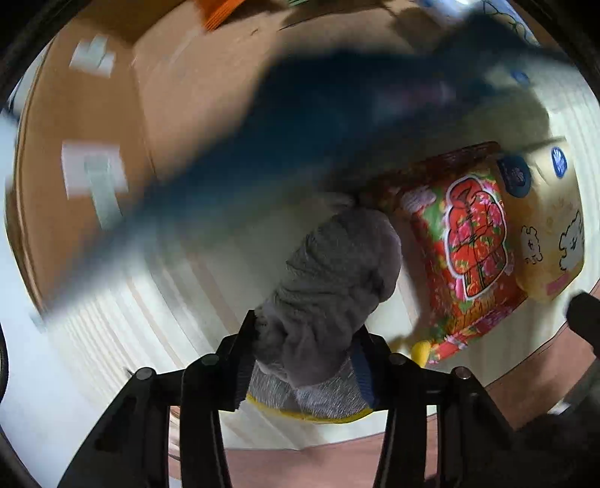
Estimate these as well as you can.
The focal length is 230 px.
Q: camera to the red flowered packet seen at 468,244 distance pls
No need to be exact.
A: 9 centimeters
Q: How much is the distance from the red flowered packet seen at 468,244 to the grey plush roll seen at 337,273? No need to be exact.
A: 7 centimeters
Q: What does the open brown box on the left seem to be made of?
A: Cardboard
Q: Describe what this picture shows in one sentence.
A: A black gripper is around a soft grey fabric item on a pale striped surface, with a cardboard box, colourful packets and a blurred blue object nearby.
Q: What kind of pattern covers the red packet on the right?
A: A colourful floral pattern
Q: What distance is the point at 163,255 from the camera at? No need to be exact.
A: 14 centimeters
Q: For this image, determine the depth of the grey plush roll seen at 337,273. No need to be exact.
A: 10 centimeters
